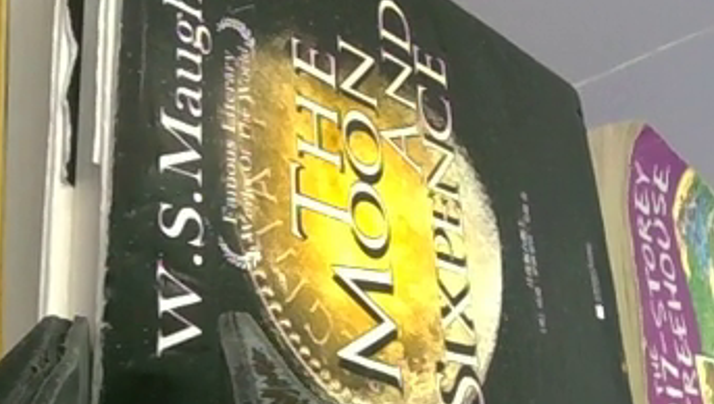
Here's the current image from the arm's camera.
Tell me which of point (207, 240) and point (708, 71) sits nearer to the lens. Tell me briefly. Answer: Point (207, 240) is closer to the camera.
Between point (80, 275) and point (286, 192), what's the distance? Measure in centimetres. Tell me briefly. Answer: The distance is about 5.1 cm.
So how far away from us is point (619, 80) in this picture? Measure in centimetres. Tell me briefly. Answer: It's 104.1 cm away.
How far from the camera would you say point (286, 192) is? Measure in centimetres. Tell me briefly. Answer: Estimated at 18.1 cm.
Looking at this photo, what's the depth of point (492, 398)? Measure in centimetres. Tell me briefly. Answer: Somewhere near 23.1 cm.
